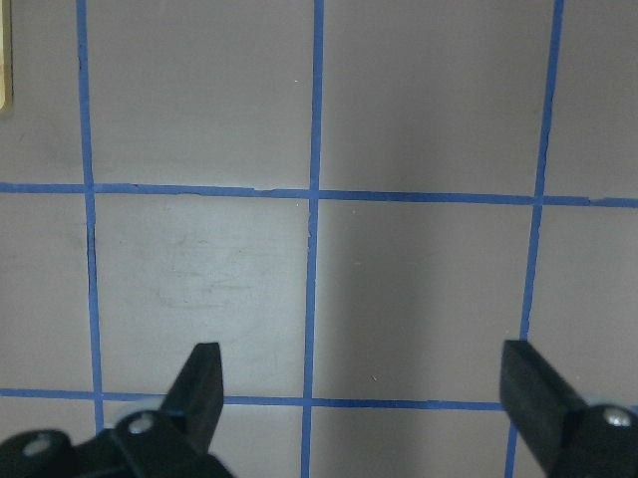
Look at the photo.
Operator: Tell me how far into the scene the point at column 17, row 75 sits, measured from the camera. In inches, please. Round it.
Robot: 19 in.
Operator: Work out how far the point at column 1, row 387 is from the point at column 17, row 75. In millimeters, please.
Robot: 346 mm.
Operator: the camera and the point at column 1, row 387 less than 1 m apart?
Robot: Yes.
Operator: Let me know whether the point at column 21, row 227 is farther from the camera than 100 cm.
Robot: No.
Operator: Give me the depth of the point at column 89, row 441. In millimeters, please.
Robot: 103 mm.
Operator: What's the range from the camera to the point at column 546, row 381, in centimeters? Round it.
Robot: 12 cm.
